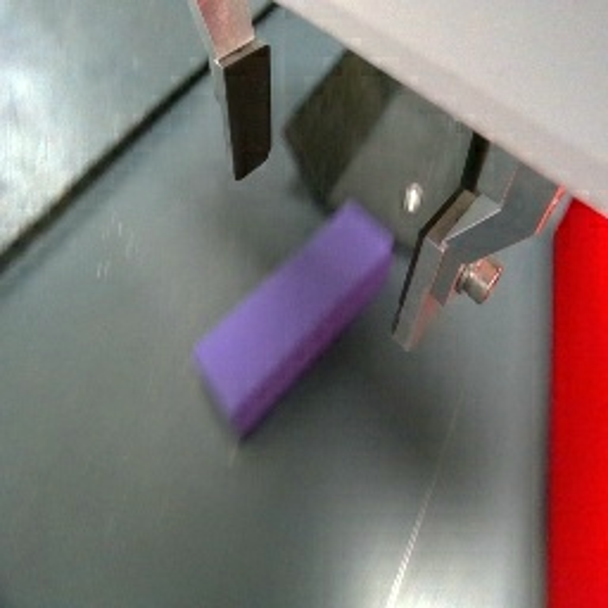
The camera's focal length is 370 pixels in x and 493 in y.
From the viewpoint of this photo, the spot at pixel (281, 518) is 149 millimetres away.
From the viewpoint of this photo, the spot at pixel (162, 423) is 171 millimetres away.
From the viewpoint of this photo, the spot at pixel (58, 535) is 151 millimetres away.
From the viewpoint of this photo, the spot at pixel (428, 535) is 143 millimetres away.
From the viewpoint of this photo, the spot at pixel (60, 39) is 244 millimetres away.
From the viewpoint of this photo, the spot at pixel (371, 174) is 229 millimetres away.
The distance between the camera and the spot at pixel (186, 264) comes out to 215 millimetres.
